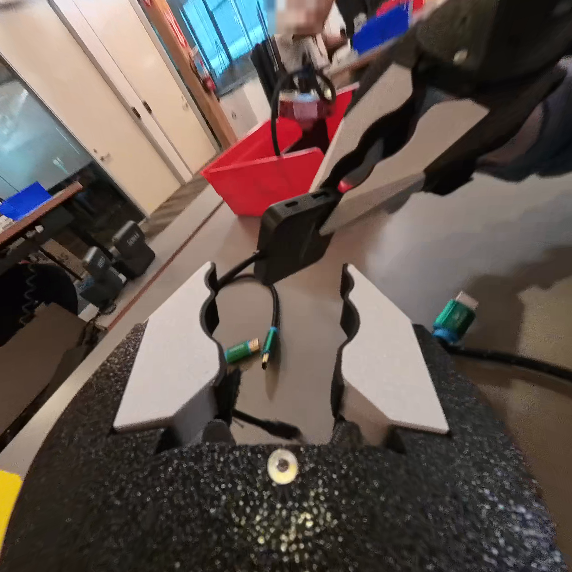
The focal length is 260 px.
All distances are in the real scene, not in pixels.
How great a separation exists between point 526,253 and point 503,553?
9.79 inches

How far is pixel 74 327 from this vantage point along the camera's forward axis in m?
0.47

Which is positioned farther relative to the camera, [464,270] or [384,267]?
[384,267]

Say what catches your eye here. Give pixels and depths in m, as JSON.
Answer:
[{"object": "short green plug", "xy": [242, 349], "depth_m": 0.257}, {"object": "red bin", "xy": [262, 176], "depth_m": 0.378}, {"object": "larger green HDMI plug", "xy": [456, 314], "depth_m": 0.183}, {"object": "switch", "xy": [291, 238], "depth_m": 0.155}]

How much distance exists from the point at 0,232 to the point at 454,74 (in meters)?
1.75

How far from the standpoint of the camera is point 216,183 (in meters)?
0.47

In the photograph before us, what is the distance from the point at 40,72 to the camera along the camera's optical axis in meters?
2.89

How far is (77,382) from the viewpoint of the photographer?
357mm

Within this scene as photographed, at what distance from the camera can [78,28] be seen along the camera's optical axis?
314.8 cm

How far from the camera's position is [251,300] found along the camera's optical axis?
1.057 ft

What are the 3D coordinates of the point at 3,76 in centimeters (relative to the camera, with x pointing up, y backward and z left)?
(223.4, -267.2, 302.6)

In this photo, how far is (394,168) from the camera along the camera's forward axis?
0.478 feet

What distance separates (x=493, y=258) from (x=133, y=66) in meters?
5.30

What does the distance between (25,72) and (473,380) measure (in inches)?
184.04

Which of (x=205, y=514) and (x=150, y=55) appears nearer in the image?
(x=205, y=514)

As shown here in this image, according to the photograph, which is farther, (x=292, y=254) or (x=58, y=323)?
(x=58, y=323)

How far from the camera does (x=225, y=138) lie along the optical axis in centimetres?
348.7

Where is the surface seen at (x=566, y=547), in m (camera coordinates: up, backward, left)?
(-0.114, -0.113, -0.122)
